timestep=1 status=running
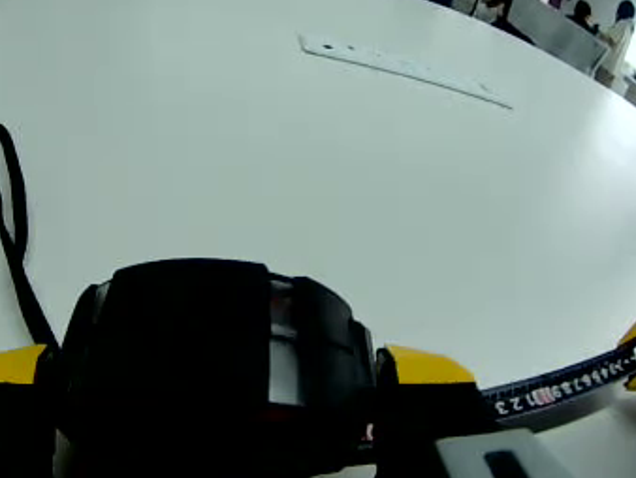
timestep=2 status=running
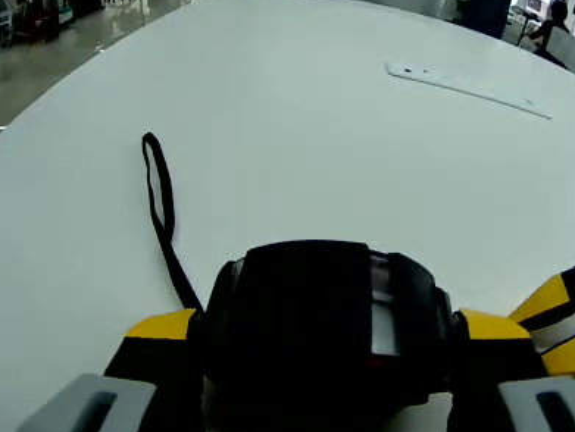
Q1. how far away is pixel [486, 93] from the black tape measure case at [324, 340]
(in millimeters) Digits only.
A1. 460

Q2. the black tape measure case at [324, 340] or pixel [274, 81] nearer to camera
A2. black tape measure case at [324, 340]

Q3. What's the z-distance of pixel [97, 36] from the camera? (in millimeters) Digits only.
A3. 2601

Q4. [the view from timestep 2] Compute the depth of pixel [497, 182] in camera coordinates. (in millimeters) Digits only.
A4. 232

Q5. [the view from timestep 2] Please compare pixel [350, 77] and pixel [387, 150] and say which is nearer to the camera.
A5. pixel [387, 150]

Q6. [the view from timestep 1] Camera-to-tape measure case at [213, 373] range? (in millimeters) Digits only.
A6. 69

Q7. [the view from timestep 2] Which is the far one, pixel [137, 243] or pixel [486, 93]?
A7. pixel [486, 93]

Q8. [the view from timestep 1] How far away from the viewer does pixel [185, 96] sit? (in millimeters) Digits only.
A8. 266

